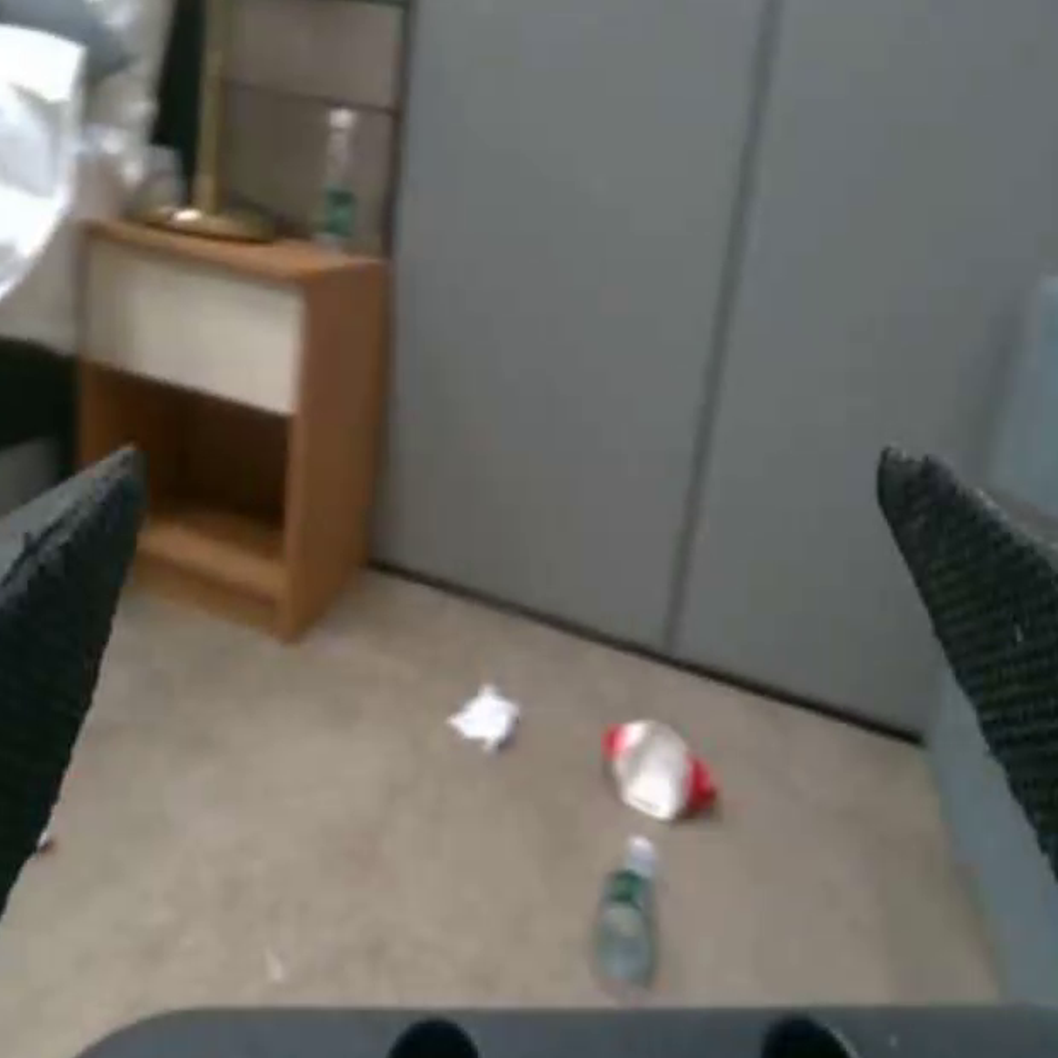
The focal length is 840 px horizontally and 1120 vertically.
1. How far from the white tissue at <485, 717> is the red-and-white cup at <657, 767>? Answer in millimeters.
238 mm
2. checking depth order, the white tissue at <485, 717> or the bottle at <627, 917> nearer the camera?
The bottle
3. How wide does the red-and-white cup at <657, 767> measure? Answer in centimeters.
11.4 cm
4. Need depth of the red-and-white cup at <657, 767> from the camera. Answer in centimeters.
104.4 cm
